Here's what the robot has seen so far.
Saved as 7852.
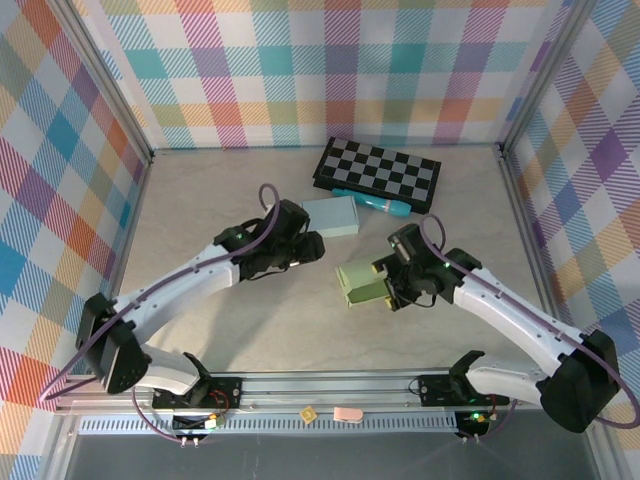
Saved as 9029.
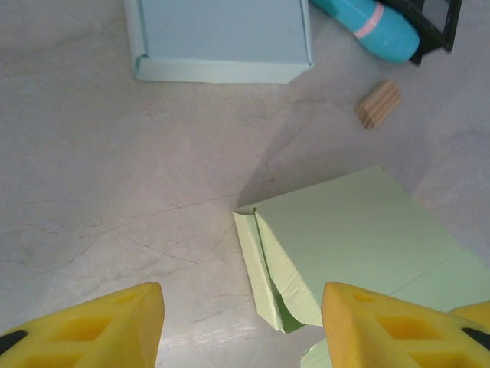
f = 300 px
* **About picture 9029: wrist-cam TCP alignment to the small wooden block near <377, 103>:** right 156 mm, up 7 mm
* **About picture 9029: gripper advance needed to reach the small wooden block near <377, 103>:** 278 mm
